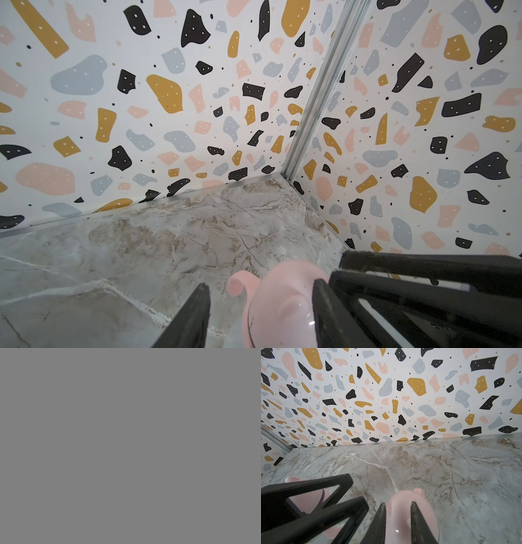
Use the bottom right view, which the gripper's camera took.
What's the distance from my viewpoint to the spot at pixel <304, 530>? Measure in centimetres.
6.9
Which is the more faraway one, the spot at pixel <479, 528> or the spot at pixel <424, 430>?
spot at pixel <424, 430>
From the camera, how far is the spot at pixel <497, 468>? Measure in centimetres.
27.2
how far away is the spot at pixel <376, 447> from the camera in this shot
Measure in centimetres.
48.9
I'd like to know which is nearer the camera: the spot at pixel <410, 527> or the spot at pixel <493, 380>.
spot at pixel <410, 527>
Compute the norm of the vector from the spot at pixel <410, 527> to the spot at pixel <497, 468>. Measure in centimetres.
30.7
